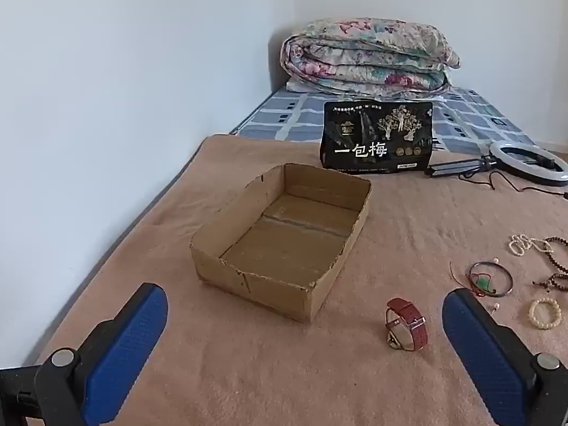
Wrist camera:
The red-strapped watch is smaller than the black snack bag seen at (368, 136) in real life: true or false?
true
If someone assumed the black snack bag seen at (368, 136) was exactly as large as the red-strapped watch, would they underestimate or overestimate the size of the black snack bag seen at (368, 136)?
underestimate
From the viewpoint of someone looking back toward the camera, is the red-strapped watch on their left or right?
left
